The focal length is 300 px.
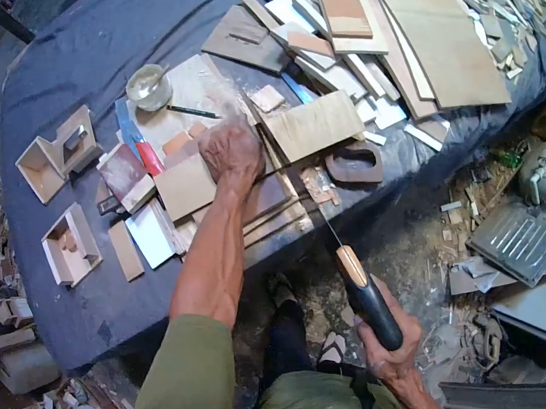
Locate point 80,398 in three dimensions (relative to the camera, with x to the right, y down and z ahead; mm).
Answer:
(-1120, 1061, 1132)

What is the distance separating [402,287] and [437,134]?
2.885ft

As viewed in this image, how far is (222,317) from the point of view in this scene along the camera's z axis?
0.926 ft

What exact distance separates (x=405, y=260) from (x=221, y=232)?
3.696ft

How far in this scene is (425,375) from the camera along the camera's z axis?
1127mm

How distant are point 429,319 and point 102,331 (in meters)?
1.28

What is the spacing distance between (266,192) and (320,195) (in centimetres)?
9.9

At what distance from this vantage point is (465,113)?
524 millimetres

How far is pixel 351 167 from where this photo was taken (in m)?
0.53

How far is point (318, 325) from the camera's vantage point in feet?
3.94

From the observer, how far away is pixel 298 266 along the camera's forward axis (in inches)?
50.46

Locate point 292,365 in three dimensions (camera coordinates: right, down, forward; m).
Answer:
(0.081, 0.691, 1.133)

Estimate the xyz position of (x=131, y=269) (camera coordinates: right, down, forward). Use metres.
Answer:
(-0.279, 0.122, 0.522)

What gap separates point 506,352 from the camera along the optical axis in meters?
0.97

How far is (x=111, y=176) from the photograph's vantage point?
498mm

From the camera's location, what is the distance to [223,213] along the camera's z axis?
37.5cm
